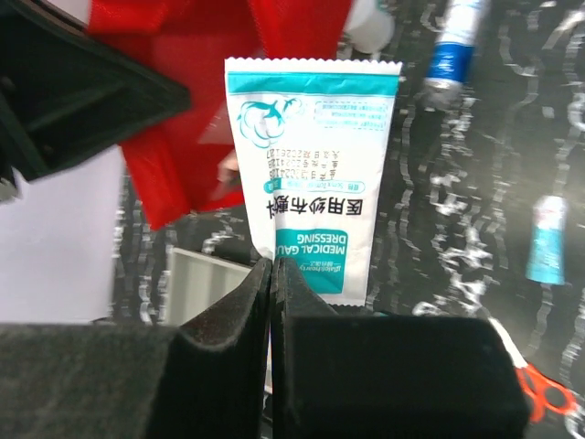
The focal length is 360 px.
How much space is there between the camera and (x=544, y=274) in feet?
1.028

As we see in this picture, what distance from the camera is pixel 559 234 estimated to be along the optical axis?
1.008 feet

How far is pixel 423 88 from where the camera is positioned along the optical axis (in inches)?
14.74

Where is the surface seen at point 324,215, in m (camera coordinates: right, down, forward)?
(0.013, -0.003, 0.146)

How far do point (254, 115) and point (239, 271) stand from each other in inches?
15.77

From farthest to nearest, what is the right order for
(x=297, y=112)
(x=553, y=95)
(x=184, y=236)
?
(x=184, y=236), (x=553, y=95), (x=297, y=112)

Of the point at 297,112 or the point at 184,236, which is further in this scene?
the point at 184,236

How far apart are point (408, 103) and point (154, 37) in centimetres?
29.2

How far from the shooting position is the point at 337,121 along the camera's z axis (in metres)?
0.131

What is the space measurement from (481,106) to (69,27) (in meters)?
0.341

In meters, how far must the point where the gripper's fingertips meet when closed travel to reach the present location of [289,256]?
0.007

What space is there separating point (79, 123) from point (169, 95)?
1.73 inches

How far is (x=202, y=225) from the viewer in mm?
556

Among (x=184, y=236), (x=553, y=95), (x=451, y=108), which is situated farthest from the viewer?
(x=184, y=236)

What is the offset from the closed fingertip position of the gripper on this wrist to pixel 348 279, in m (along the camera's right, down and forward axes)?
(0.032, 0.008, 0.008)

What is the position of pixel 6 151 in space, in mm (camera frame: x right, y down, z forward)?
(-114, -29, 142)

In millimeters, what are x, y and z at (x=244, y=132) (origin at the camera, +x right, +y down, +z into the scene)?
(-18, -33, 130)

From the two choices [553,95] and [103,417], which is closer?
[103,417]

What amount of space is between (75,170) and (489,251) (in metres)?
0.654

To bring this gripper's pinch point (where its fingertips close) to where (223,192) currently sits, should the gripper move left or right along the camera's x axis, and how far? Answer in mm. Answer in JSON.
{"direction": "left", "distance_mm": 38}

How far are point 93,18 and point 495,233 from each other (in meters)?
0.346

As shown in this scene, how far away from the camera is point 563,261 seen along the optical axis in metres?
0.309

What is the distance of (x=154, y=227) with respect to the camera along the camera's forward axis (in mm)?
227

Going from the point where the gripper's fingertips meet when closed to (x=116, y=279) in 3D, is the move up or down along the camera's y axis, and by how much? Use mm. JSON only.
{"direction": "down", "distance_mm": 92}

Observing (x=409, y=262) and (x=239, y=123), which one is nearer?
(x=239, y=123)

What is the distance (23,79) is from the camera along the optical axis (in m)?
0.141

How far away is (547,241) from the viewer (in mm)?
310
